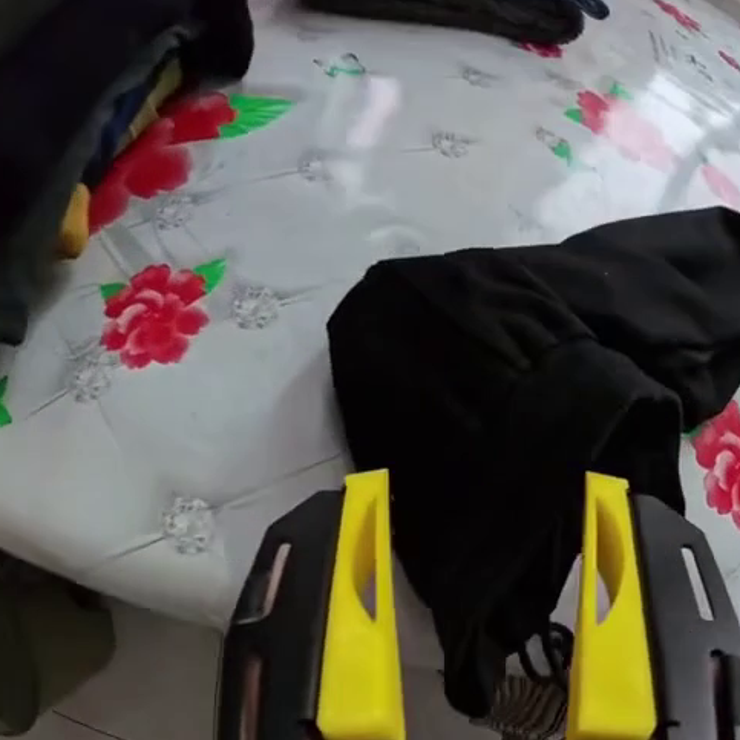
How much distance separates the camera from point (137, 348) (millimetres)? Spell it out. Three hundred sixty-one millimetres
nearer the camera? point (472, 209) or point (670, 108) Point (472, 209)
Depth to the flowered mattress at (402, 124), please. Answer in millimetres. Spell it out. Four hundred ninety-one millimetres
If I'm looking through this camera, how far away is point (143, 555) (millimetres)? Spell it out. Three hundred millimetres
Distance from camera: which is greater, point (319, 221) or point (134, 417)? Point (319, 221)
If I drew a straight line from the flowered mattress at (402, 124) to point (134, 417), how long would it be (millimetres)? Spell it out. Four hundred eighteen millimetres
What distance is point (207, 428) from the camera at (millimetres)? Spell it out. Three hundred thirty-seven millimetres
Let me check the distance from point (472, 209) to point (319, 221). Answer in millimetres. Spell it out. One hundred sixty millimetres
